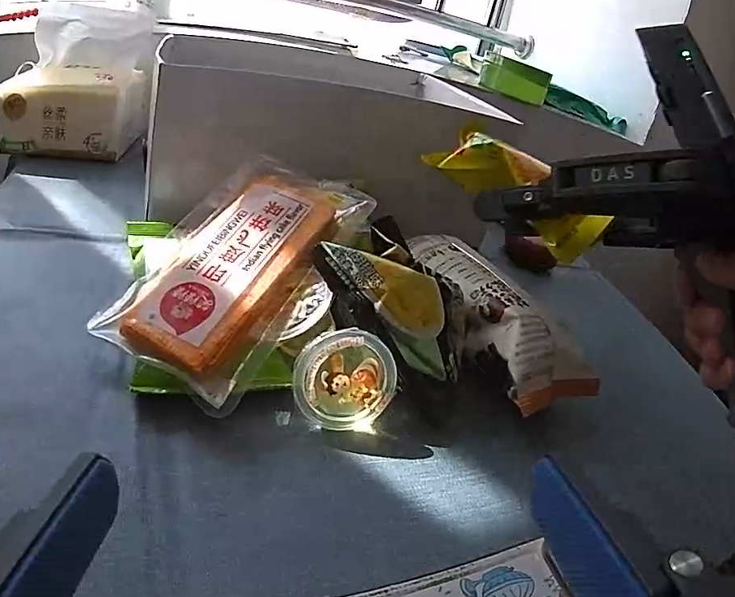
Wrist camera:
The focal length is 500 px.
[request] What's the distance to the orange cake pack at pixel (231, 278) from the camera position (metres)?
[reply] 0.23 metres.
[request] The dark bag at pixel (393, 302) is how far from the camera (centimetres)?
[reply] 22 centimetres.
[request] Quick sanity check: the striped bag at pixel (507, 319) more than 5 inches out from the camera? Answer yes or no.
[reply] Yes.
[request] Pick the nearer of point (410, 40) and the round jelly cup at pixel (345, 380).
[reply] The round jelly cup at pixel (345, 380).
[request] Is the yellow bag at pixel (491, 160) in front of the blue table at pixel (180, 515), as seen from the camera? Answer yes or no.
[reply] No.
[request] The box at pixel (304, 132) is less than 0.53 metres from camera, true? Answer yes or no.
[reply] Yes.
